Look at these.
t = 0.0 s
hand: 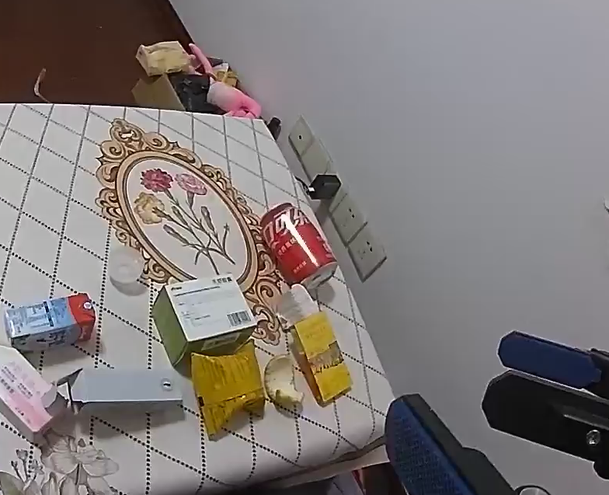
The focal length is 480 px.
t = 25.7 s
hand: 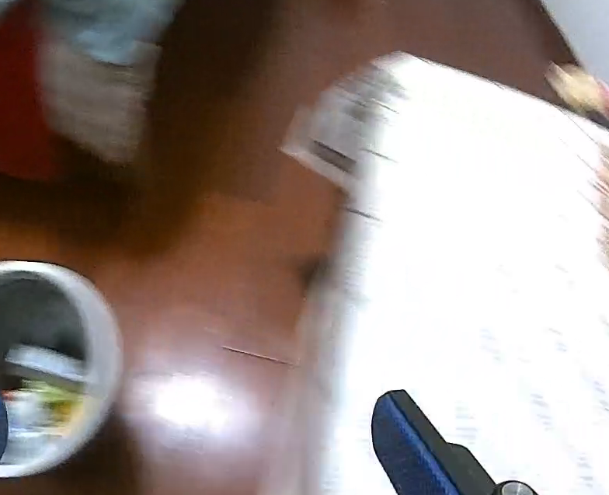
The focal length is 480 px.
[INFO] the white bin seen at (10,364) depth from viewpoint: 53.5 cm
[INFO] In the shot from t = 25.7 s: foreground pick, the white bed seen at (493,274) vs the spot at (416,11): The white bed seen at (493,274)
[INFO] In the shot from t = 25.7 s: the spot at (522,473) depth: 27.0 cm
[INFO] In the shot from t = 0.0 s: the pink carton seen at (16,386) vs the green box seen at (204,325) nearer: The pink carton
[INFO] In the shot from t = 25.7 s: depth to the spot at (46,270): 46.4 cm
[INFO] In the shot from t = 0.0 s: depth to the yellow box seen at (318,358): 55.1 cm
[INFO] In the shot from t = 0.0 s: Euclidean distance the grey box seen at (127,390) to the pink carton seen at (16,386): 10.2 cm
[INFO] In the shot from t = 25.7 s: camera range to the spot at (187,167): 94.1 cm
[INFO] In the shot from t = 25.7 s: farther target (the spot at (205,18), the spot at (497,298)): The spot at (205,18)
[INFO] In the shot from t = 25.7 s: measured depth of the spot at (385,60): 129.6 cm
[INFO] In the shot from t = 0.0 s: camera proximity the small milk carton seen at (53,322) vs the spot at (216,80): The small milk carton seen at (53,322)
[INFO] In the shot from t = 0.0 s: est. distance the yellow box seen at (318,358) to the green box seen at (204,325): 15.4 cm
